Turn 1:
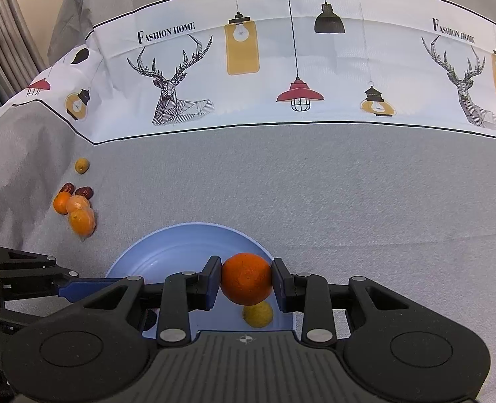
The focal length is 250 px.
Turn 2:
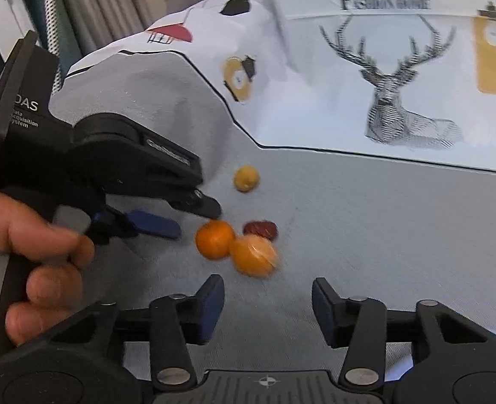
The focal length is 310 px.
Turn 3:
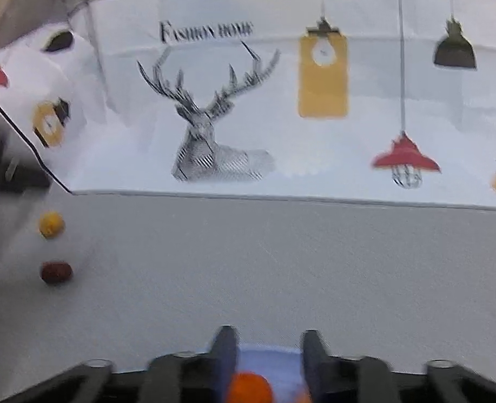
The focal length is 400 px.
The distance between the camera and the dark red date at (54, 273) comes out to 358 mm.
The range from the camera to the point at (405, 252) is 352 mm.
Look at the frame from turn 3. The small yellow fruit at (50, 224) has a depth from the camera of 418 mm.
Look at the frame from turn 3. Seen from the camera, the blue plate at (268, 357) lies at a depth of 260 mm.
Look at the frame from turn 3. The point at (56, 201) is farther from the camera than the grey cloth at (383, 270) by 133 mm.
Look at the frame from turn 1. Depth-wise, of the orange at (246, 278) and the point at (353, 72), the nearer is the orange at (246, 278).
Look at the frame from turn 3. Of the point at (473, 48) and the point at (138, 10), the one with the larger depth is the point at (138, 10).
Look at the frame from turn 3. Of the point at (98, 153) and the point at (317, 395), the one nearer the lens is the point at (317, 395).
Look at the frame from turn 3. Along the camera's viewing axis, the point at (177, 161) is 508 mm out.
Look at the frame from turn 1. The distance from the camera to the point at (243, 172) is 325 mm.
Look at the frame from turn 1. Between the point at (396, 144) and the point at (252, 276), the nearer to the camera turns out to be the point at (252, 276).
